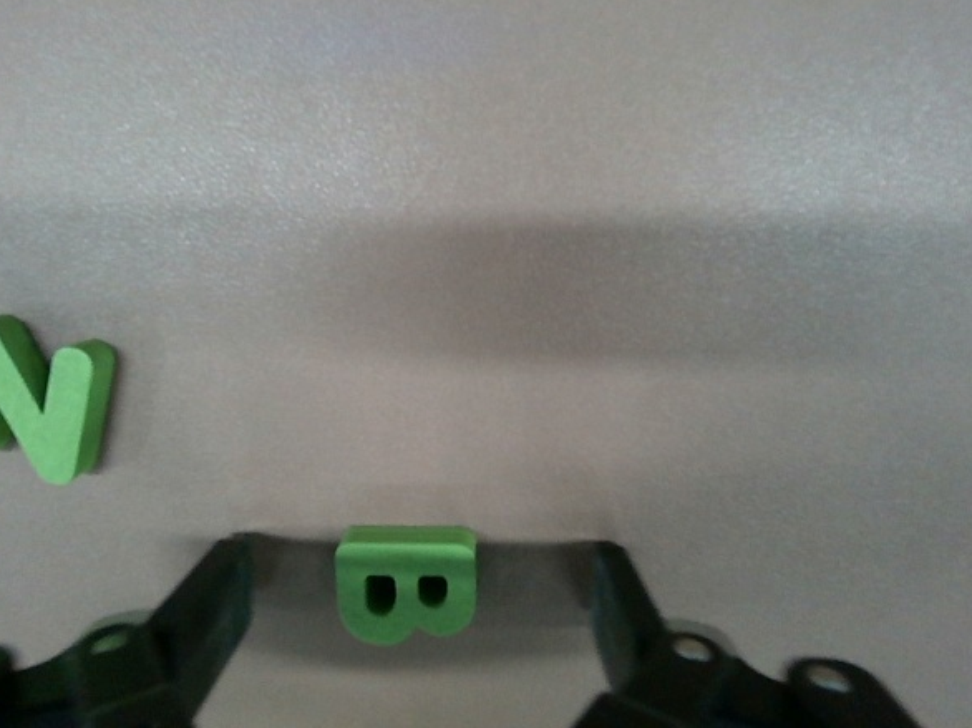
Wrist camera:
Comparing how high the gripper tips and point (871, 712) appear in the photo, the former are higher.
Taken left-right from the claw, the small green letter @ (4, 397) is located 8.8 centimetres to the left.
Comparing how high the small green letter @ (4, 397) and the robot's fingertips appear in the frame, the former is higher.
